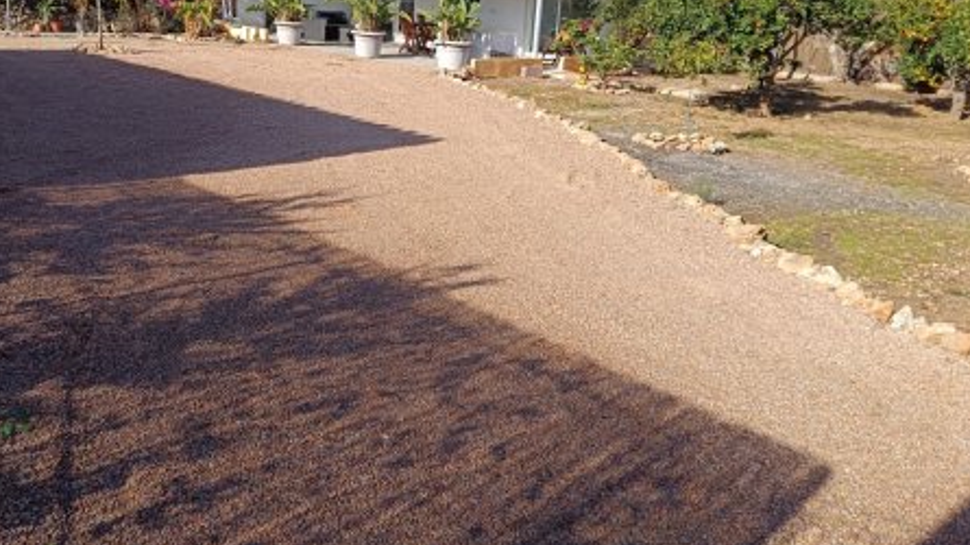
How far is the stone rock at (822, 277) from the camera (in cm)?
512.3
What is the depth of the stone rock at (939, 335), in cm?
433.2
